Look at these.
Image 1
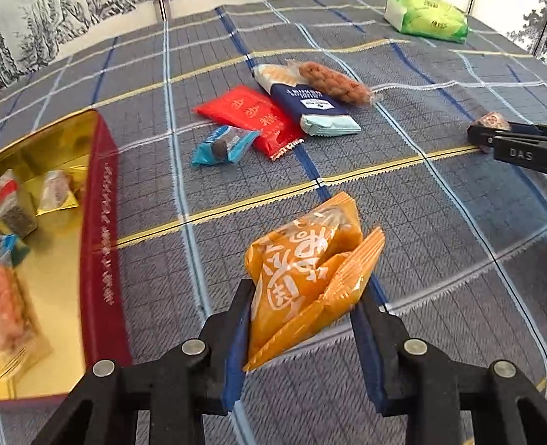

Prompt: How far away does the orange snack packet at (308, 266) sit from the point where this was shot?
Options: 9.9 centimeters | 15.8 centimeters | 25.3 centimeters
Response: 9.9 centimeters

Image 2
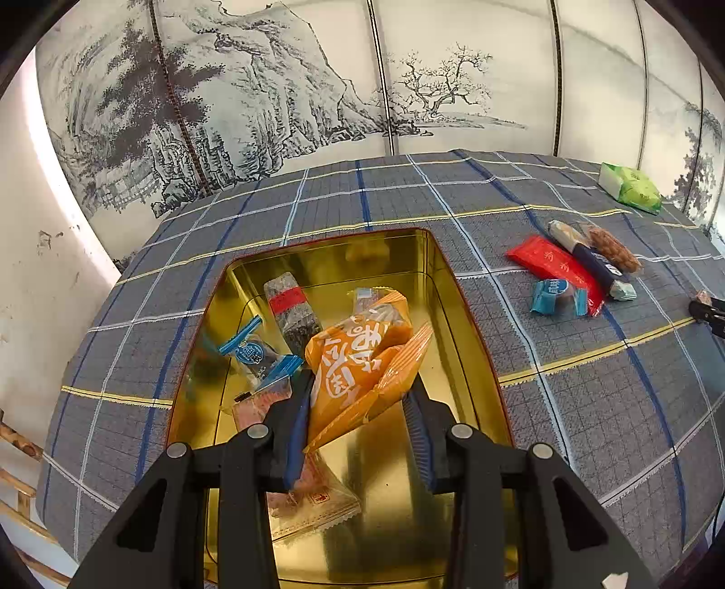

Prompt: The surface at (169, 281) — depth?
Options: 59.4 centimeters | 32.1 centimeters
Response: 32.1 centimeters

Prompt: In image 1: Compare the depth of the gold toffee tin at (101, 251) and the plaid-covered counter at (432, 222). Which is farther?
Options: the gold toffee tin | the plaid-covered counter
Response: the plaid-covered counter

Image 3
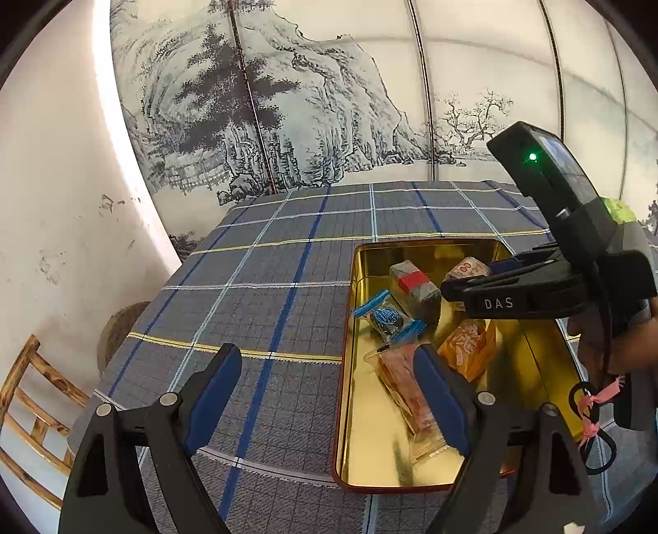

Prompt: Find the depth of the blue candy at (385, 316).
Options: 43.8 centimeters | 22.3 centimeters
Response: 22.3 centimeters

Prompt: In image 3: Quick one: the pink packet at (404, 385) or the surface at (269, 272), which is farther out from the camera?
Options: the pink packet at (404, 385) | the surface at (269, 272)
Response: the surface at (269, 272)

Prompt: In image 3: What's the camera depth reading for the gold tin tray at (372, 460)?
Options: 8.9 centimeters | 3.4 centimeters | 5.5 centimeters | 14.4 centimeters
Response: 14.4 centimeters

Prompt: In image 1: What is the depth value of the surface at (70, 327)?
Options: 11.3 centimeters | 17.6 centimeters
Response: 17.6 centimeters

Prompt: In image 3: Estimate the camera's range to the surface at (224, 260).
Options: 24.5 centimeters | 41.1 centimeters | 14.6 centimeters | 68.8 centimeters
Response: 41.1 centimeters

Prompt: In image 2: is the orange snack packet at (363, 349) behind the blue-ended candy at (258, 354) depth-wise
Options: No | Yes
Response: No

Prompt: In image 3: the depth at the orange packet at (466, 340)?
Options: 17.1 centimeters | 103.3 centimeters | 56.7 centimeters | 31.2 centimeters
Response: 17.1 centimeters

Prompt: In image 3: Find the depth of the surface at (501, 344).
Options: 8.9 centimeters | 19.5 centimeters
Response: 19.5 centimeters

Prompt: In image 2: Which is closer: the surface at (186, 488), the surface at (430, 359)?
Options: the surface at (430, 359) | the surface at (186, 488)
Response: the surface at (186, 488)

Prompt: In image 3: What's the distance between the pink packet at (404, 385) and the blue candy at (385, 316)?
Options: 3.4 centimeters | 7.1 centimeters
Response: 7.1 centimeters

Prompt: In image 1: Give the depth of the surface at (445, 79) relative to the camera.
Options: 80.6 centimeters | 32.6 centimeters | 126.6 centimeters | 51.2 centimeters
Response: 32.6 centimeters

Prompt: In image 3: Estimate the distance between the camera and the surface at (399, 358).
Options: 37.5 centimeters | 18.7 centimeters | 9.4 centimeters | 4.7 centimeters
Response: 18.7 centimeters

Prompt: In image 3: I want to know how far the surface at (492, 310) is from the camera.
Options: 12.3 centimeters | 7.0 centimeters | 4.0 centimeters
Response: 12.3 centimeters

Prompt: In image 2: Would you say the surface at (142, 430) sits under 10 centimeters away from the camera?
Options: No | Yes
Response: No

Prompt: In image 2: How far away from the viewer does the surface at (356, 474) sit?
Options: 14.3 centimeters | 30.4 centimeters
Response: 14.3 centimeters

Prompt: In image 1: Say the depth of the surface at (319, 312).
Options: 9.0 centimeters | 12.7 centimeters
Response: 9.0 centimeters

